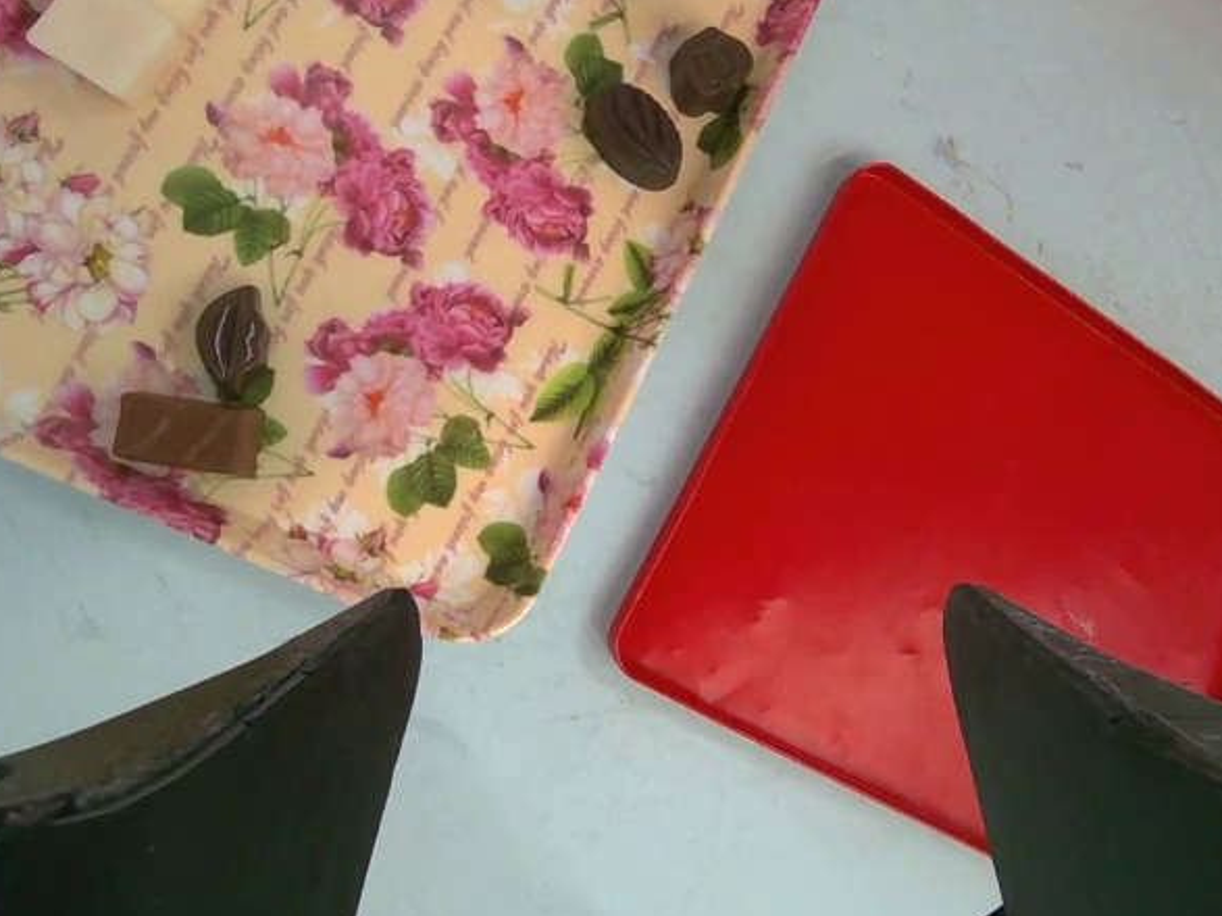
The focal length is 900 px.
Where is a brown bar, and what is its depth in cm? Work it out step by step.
Location: (182, 431)
Opposite edges: (184, 467), (194, 401)
Size in pixels = sqrt((194 - 184)^2 + (467 - 401)^2) = 67 px
Physical size: about 1.9 cm
Distance from the camera = focal length * physical size / size in pixels = 900 * 1.9 / 67 = 25.5 cm
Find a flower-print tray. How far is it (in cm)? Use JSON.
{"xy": [346, 165], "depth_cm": 27.5}
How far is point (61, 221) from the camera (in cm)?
25.5
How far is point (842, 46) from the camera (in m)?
0.32
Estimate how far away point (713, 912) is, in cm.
30.8
